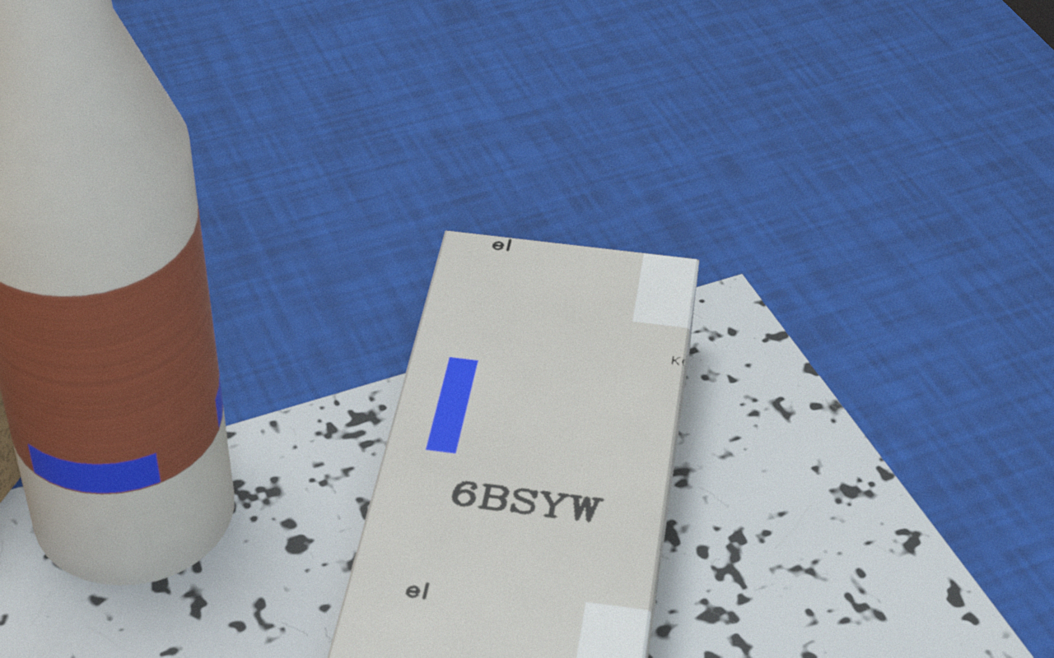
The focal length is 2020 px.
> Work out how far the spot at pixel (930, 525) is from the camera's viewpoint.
roughly 23.9 inches
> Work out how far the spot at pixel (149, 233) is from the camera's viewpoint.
roughly 19.8 inches
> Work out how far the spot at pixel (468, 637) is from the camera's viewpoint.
roughly 20.7 inches
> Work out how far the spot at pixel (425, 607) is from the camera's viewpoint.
roughly 21.0 inches
